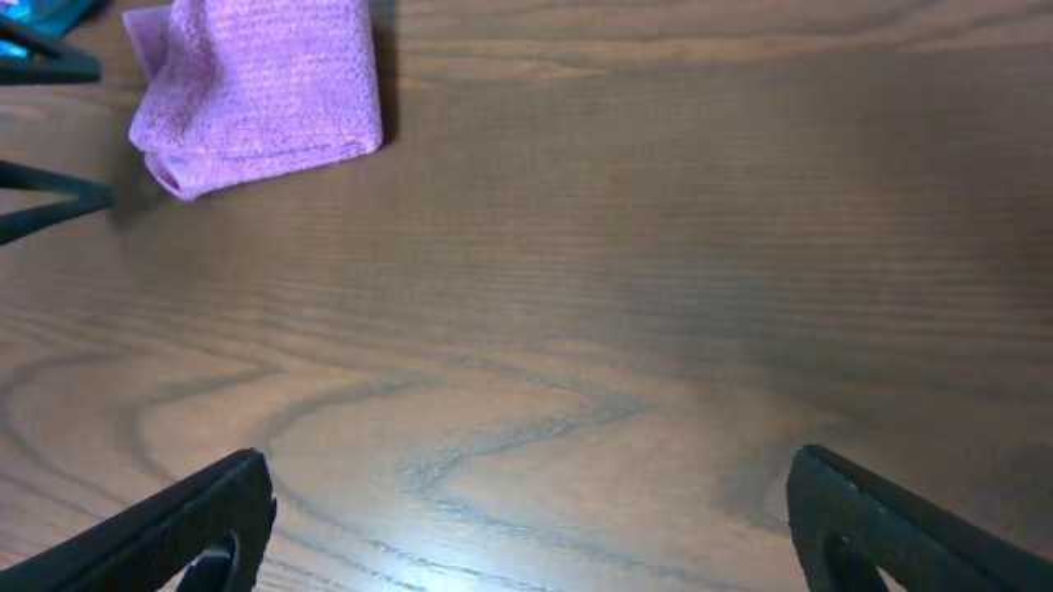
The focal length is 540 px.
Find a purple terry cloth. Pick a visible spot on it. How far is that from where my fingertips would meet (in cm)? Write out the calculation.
Where the fingertips would meet: at (520, 489), depth ≈ 9.5 cm
Purple terry cloth: at (260, 104), depth ≈ 30.6 cm
Forward = object depth − fingertip depth = 30.6 − 9.5 = 21.1 cm
Right of the fingertips ≈ -15.1 cm
Down from the fingertips ≈ -14.4 cm
Total distance = √(forward² + right² + down²) = √(21.1² + (-15.1)² + (-14.4)²) = 29.7 cm
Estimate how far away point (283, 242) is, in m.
0.320
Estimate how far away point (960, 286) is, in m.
0.217
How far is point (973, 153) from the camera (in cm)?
23.2
